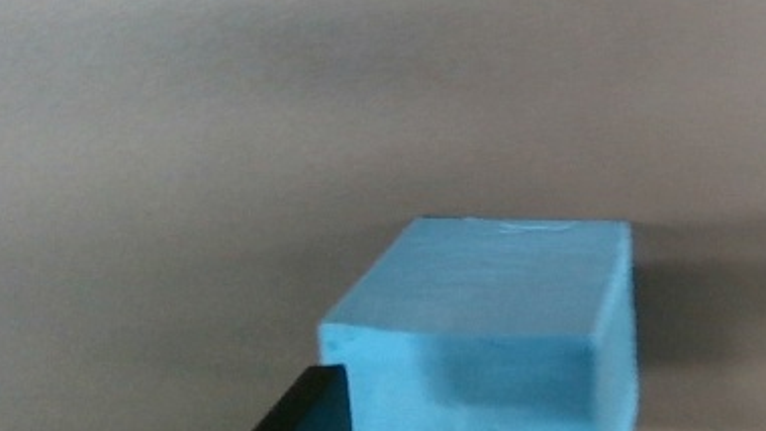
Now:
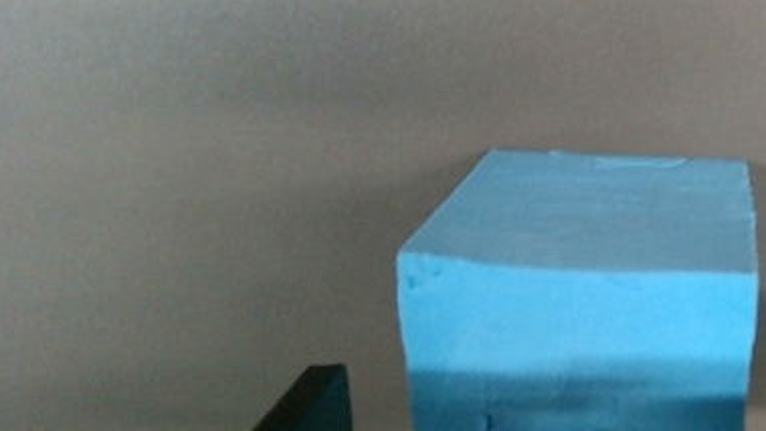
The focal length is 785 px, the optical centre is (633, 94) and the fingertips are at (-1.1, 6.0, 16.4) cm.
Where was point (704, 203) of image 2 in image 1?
[580, 265]
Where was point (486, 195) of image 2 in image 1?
[402, 264]
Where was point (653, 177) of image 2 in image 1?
[545, 240]
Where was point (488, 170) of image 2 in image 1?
[409, 239]
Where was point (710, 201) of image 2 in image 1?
[586, 263]
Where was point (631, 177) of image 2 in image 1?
[527, 241]
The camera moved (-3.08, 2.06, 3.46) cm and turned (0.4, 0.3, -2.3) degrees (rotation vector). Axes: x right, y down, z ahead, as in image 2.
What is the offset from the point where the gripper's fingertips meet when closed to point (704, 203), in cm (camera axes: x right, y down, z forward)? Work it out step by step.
Match in image 1: (580, 265)
Lens distortion: small
With the camera's turn undone = (580, 265) rotated by (-0.4, -0.3, 2.3) degrees = (569, 268)
Disparity in x = 569 - 704 = -135 px
Pixels from centre = 569 - 633 = -64 px
Depth = (focal length * move right - pixels from centre * move ahead) / disparity = (785 * (-3.08) - (-64) * 3.46) / (-135) = (-2417.8 - (-221.44)) / (-135) = -2196.36 / (-135) = 16.3 cm
Right of the camera = (x - centre x) * depth / focal length = (704 - 633) * 16.3 / 785 = 1.5 cm
Down from the camera = (y - centre y) * depth / focal length = (203 - 94) * 16.3 / 785 = 2.3 cm
Offset = (right, down, depth) - fingertips = (1.5, 2.3, 16.3) - (-1.1, 6.0, 16.4) = (2.6, -3.7, -0.1) cm
Between the fingers? no
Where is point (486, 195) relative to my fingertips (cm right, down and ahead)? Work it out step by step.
Match in image 1: (402, 264)
Lens distortion: small
With the camera's turn undone = (402, 264) rotated by (-0.4, -0.3, 2.3) degrees = (390, 260)
Disparity in x = 390 - 486 = -96 px
Pixels from centre = 390 - 633 = -243 px
Depth = (focal length * move right - pixels from centre * move ahead) / disparity = (785 * (-3.08) - (-243) * 3.46) / (-96) = (-2417.8 - (-840.78)) / (-96) = -1577.02 / (-96) = 16.4 cm
Right of the camera = (x - centre x) * depth / focal length = (486 - 633) * 16.4 / 785 = -3.1 cm
Down from the camera = (y - centre y) * depth / focal length = (195 - 94) * 16.4 / 785 = 2.1 cm
Offset = (right, down, depth) - fingertips = (-3.1, 2.1, 16.4) - (-1.1, 6.0, 16.4) = (-2.0, -3.9, 0.0) cm
Between the fingers? no
